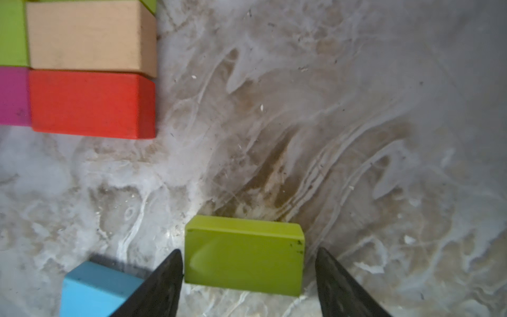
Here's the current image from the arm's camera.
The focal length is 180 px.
<question>Tell me the gap between the fingertips and the loose lime green brick seen at (x=244, y=263). Use a full sentence.</question>
<answer>The distance separating the loose lime green brick seen at (x=244, y=263) from the fingertips is 0.8 centimetres.</answer>
